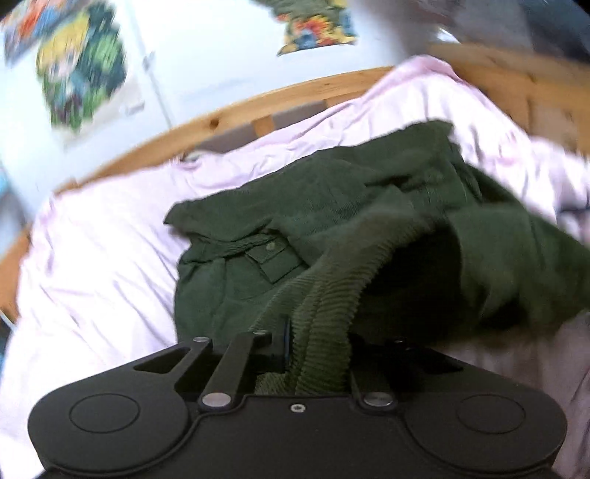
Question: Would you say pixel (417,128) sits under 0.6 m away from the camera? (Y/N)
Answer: Y.

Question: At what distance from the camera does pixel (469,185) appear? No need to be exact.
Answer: About 0.39 m.

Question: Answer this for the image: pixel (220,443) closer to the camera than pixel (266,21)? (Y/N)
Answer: Y.

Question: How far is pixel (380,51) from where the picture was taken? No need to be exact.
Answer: About 0.63 m.

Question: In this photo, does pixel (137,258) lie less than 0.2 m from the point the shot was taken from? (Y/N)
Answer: N.

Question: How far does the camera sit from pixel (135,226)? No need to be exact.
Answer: About 0.41 m.

